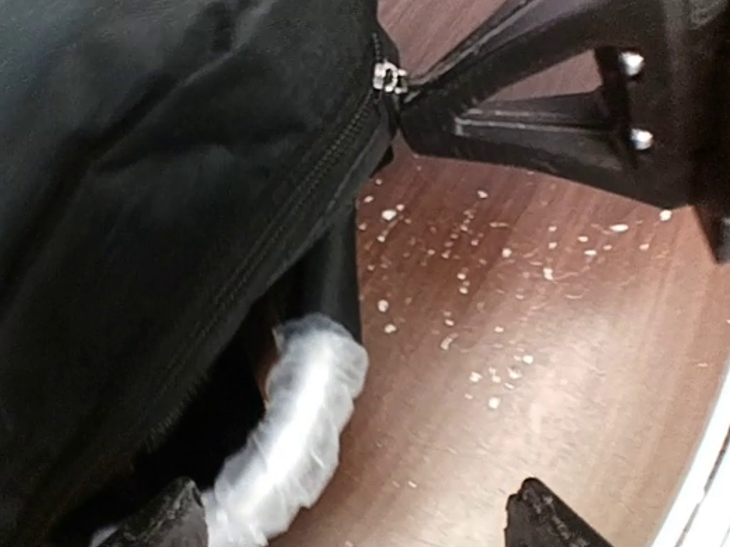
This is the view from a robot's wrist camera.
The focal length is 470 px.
How far is point (223, 473) from where the picture was taken?
A) 105 mm
B) 220 mm
C) 961 mm
D) 460 mm
Answer: A)
What's the depth to point (41, 303)?
A) 303 mm
B) 153 mm
C) 77 mm
Answer: C)
Estimate the distance that separates point (31, 410) and point (517, 442).
A) 172 mm
B) 303 mm
Answer: A)
Where along the depth axis is point (371, 476), counting from the camera?
A) 177 mm
B) 89 mm
Answer: A)
For my depth test, please say which of point (656, 428) and point (31, 410) is the farther object.
A) point (31, 410)
B) point (656, 428)
Answer: B)
Can you estimate how far point (41, 303) is from point (371, 476)?
A) 141 mm
B) 286 mm
C) 70 mm
D) 34 mm
Answer: A)
Has point (517, 442) got more than 400 mm of space between it and the camera?
A) Yes
B) No
Answer: B)
How much distance separates the camera from point (413, 331)?
A) 193 mm
B) 295 mm
Answer: A)
